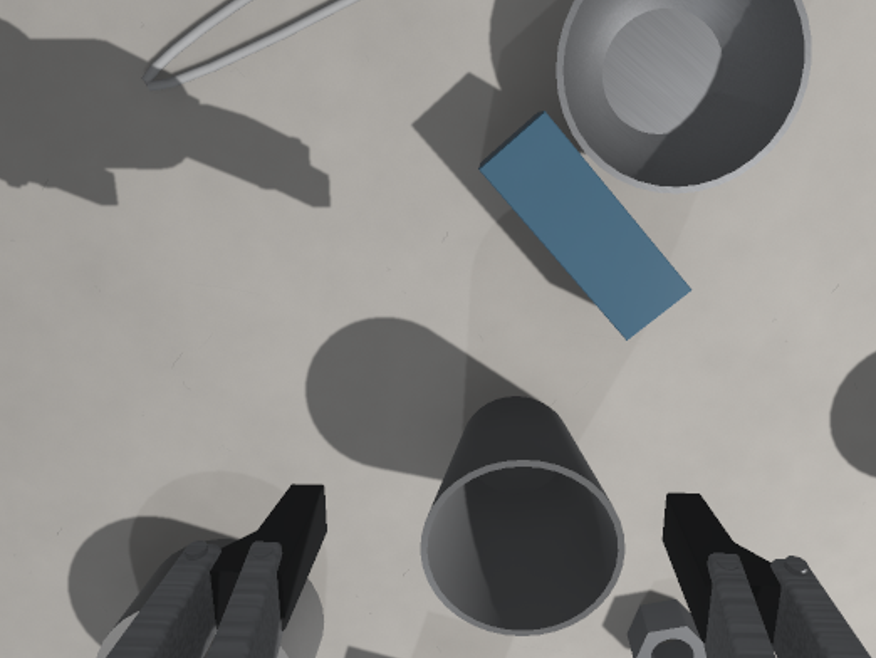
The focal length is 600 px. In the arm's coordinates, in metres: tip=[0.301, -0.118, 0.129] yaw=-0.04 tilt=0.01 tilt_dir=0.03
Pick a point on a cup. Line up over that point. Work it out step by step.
Cup: pixel (521, 526)
Going straight down, the gripper lands at: (494, 318)
Gap right in the image ≈ 0.016 m
Gap up in the image ≈ -0.107 m
Image right, in the arm's axes = (cos(yaw), sin(yaw)) = (cos(-0.04), sin(-0.04)) = (0.999, -0.040)
Image up, in the arm's axes = (-sin(yaw), cos(yaw)) = (0.040, 0.999)
Move = gap right * image right + gap up * image up = 0.016 * (0.999, -0.040) + (-0.107) * (0.040, 0.999) = (0.012, -0.108) m
New position = tip + move = (0.301, -0.118) + (0.012, -0.108) = (0.313, -0.226) m
Distance to move = sqrt(0.012^2 + (-0.108)^2) = 0.109 m
Lined up before moving (within 0.02 m)? 0.109 >= 0.02, so no
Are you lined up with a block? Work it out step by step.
Block: pixel (583, 225)
Going straight down, the gripper lands at: (494, 318)
Gap right in the image ≈ 0.039 m
Gap up in the image ≈ 0.058 m
Image right, in the arm's axes = (cos(yaw), sin(yaw)) = (cos(-0.04), sin(-0.04)) = (0.999, -0.040)
Image up, in the arm's axes = (-sin(yaw), cos(yaw)) = (0.040, 0.999)
Move = gap right * image right + gap up * image up = 0.039 * (0.999, -0.040) + 0.058 * (0.040, 0.999) = (0.041, 0.056) m
New position = tip + move = (0.301, -0.118) + (0.041, 0.056) = (0.342, -0.062) m
Distance to move = sqrt(0.041^2 + 0.056^2) = 0.069 m
Lined up (within 0.02 m)? 0.069 >= 0.02, so no
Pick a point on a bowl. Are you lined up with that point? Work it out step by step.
Bowl: pixel (683, 59)
Going straight down, the gripper lands at: (494, 318)
Gap right in the image ≈ 0.090 m
Gap up in the image ≈ 0.133 m
Image right, in the arm's axes = (cos(yaw), sin(yaw)) = (cos(-0.04), sin(-0.04)) = (0.999, -0.040)
Image up, in the arm's axes = (-sin(yaw), cos(yaw)) = (0.040, 0.999)
Move = gap right * image right + gap up * image up = 0.090 * (0.999, -0.040) + 0.133 * (0.040, 0.999) = (0.095, 0.129) m
New position = tip + move = (0.301, -0.118) + (0.095, 0.129) = (0.396, 0.011) m
Distance to move = sqrt(0.095^2 + 0.129^2) = 0.160 m
Lined up (within 0.02 m)? 0.160 >= 0.02, so no
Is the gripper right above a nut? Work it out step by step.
Nut: pixel (662, 626)
Going straight down, the gripper lands at: (494, 318)
Gap right in the image ≈ 0.099 m
Gap up in the image ≈ -0.180 m
Image right, in the arm's axes = (cos(yaw), sin(yaw)) = (cos(-0.04), sin(-0.04)) = (0.999, -0.040)
Image up, in the arm's axes = (-sin(yaw), cos(yaw)) = (0.040, 0.999)
Move = gap right * image right + gap up * image up = 0.099 * (0.999, -0.040) + (-0.180) * (0.040, 0.999) = (0.092, -0.184) m
New position = tip + move = (0.301, -0.118) + (0.092, -0.184) = (0.393, -0.302) m
Distance to move = sqrt(0.092^2 + (-0.184)^2) = 0.206 m
Lined up (within 0.02 m)? 0.206 >= 0.02, so no
